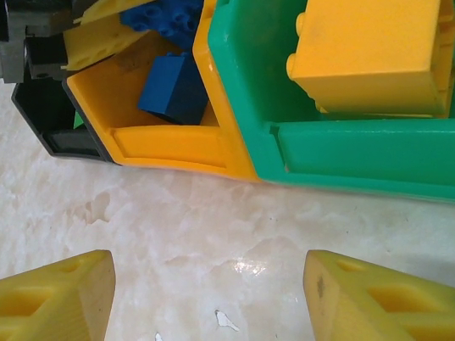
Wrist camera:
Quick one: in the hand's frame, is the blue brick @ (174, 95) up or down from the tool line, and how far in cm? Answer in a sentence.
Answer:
In the gripper frame, the vertical correction needed to align with the blue brick @ (174, 95) is 0.8cm up.
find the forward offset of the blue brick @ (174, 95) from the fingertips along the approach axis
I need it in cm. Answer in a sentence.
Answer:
Moving straight along its axis, the tool tip reaches the level of the blue brick @ (174, 95) after 13.1cm.
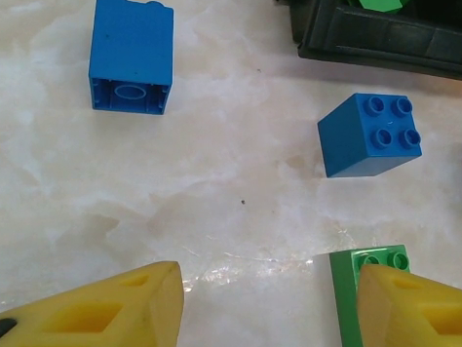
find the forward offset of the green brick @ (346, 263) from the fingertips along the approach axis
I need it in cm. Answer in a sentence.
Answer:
Moving straight along its axis, the tool tip reaches the level of the green brick @ (346, 263) after 6.5cm.
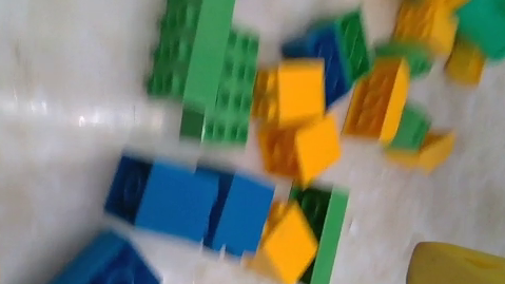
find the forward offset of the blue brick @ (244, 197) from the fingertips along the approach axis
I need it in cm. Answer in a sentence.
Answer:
Moving straight along its axis, the tool tip reaches the level of the blue brick @ (244, 197) after 10.0cm.
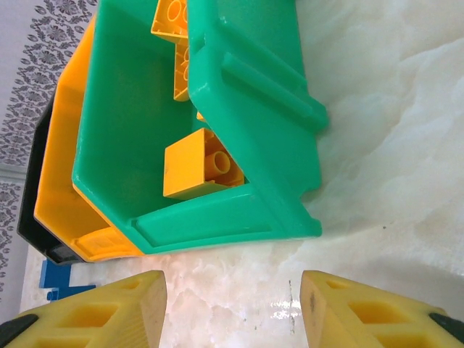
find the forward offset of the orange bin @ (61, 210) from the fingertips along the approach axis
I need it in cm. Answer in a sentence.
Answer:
Moving straight along its axis, the tool tip reaches the level of the orange bin @ (61, 210) after 14.7cm.
